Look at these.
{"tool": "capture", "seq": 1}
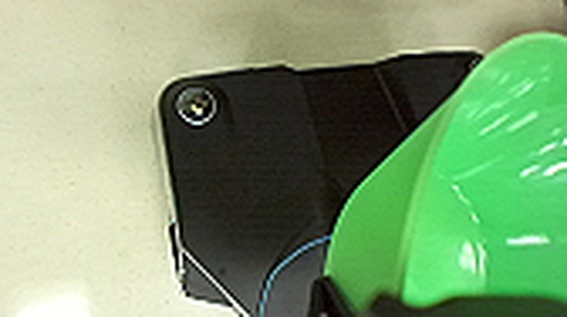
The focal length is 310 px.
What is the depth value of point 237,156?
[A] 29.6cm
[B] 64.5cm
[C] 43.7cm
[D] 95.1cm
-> C
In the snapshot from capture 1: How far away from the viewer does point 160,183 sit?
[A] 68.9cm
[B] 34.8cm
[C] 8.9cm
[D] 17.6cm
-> A
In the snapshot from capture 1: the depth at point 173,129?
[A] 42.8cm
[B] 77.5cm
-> A
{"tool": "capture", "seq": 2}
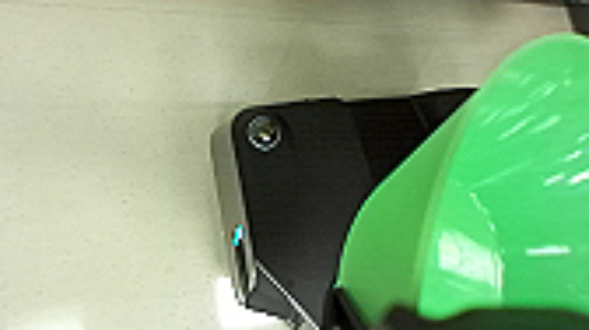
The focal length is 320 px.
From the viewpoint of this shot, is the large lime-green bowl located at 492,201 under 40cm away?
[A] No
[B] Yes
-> B
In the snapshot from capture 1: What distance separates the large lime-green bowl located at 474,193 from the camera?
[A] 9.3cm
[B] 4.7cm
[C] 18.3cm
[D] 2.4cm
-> C
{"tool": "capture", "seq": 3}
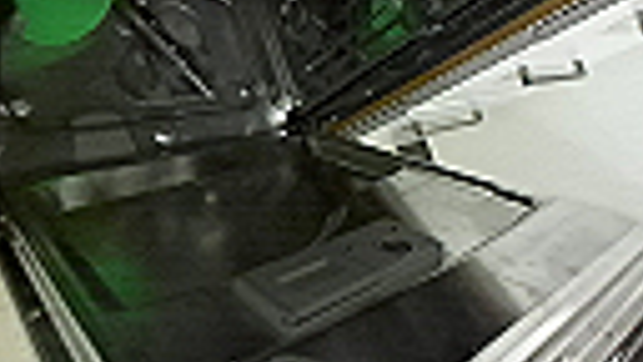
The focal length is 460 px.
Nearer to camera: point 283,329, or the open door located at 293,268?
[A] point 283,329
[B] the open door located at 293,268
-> A
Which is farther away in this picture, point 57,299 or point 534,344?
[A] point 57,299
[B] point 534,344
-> A
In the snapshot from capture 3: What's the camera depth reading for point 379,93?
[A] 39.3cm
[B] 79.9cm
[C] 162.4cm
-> B
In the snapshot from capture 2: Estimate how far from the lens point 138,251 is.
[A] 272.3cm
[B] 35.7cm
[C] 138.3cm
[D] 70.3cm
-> D
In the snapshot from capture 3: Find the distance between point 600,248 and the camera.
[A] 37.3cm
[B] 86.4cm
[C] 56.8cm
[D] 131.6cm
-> A
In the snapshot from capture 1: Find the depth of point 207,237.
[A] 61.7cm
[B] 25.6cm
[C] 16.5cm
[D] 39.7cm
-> D
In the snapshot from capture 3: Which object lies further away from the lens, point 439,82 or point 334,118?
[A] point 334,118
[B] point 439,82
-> A
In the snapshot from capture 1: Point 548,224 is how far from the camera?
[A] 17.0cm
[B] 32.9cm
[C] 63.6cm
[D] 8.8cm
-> A
